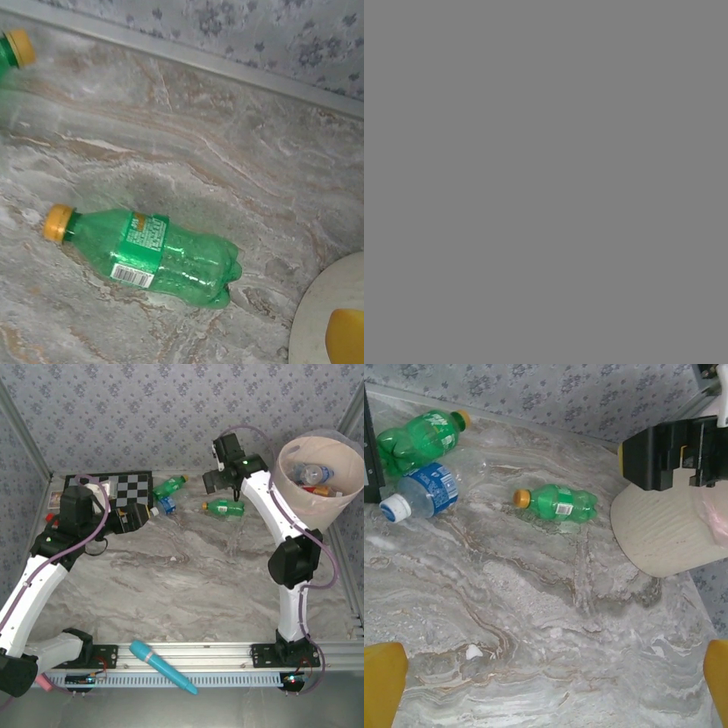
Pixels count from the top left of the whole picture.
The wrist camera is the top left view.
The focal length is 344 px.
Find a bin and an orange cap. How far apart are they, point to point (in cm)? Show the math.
Bin: at (332, 295), depth ~ 29.4 cm
Orange cap: at (58, 223), depth ~ 26.8 cm
Difference across the image ~ 23.8 cm
Depth difference = 29.4 - 26.8 = 2.6 cm
Total distance = sqrt(difference across the image**2 + depth difference**2) = sqrt(23.8**2 + 2.6**2) = 23.9 cm
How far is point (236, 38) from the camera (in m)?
0.367
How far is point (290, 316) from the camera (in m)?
0.331
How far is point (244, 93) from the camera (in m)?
0.374
